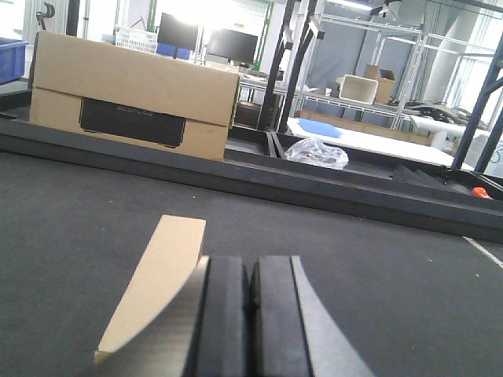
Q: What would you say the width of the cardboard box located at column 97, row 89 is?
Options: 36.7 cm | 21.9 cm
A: 21.9 cm
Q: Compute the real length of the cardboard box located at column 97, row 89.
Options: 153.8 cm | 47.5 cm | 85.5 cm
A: 47.5 cm
